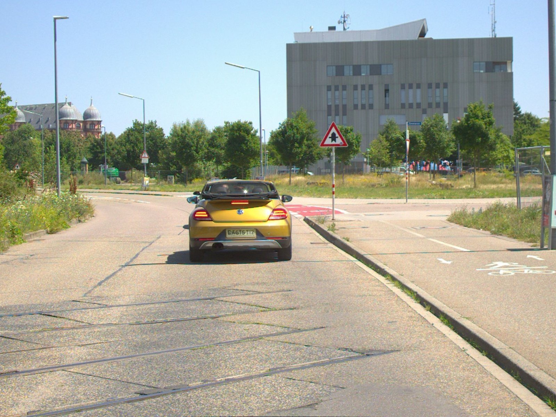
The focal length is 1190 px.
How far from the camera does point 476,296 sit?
1378cm

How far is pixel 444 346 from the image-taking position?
10.5 m

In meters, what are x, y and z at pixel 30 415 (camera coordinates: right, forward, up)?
(-1.60, 7.69, -1.33)

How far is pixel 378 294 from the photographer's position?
1475 cm

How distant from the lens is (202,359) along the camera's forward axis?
10.1m

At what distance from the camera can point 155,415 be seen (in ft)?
25.2

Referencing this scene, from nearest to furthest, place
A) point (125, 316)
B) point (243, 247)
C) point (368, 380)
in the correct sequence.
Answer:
point (368, 380), point (125, 316), point (243, 247)

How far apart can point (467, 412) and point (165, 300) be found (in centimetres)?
747

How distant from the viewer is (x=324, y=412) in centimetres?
772

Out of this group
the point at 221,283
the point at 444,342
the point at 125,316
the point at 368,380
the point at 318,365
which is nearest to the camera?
the point at 368,380

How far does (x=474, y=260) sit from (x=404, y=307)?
5712mm

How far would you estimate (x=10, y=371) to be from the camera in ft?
31.0

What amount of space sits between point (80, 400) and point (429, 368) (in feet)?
9.07

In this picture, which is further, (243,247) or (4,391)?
(243,247)

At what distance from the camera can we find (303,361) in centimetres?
984

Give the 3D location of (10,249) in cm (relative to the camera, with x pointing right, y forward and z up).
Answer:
(-568, 2523, -87)

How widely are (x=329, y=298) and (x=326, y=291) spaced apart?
1092 mm

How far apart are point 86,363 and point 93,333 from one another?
6.62ft

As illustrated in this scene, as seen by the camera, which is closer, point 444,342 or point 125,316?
point 444,342

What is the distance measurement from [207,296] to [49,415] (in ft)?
24.5

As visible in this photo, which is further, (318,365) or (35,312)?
(35,312)

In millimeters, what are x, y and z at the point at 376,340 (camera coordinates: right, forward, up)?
(896, 10874, -1197)

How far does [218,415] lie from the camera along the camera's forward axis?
7.71m
